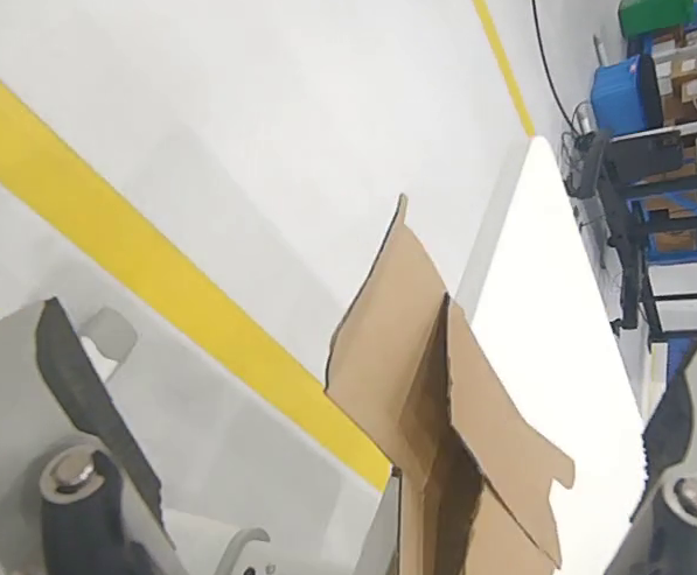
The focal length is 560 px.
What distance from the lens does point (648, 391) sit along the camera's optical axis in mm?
3723

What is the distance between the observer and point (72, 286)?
736mm

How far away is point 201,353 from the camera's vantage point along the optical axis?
0.877 m

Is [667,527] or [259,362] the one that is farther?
[259,362]

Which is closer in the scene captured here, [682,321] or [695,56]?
[695,56]

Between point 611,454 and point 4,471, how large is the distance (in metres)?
0.494

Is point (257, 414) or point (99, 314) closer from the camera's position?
point (99, 314)

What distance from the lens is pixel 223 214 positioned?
3.096 feet

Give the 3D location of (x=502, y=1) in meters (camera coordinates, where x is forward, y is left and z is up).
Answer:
(2.044, -0.565, 1.051)

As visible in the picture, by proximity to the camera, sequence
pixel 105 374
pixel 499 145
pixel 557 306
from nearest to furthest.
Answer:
pixel 557 306 → pixel 105 374 → pixel 499 145

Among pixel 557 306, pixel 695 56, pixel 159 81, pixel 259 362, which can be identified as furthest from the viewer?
pixel 695 56

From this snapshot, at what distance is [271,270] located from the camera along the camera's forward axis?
1.016m

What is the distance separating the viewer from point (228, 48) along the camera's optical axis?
0.982 m

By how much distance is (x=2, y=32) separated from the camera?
0.697 meters

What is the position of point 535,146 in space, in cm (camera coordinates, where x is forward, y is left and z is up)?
(36.1, -12.2, 9.2)

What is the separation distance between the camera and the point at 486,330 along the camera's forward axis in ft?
0.933

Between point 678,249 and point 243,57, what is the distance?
10.347ft

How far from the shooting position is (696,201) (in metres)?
2.908

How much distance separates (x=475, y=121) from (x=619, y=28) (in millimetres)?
2819

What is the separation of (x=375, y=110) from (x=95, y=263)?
2.589ft

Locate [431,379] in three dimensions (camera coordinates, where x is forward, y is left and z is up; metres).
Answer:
(0.226, -0.034, -0.038)

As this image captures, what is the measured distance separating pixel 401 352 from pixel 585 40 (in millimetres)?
3356

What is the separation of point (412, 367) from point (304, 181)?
93.1 centimetres
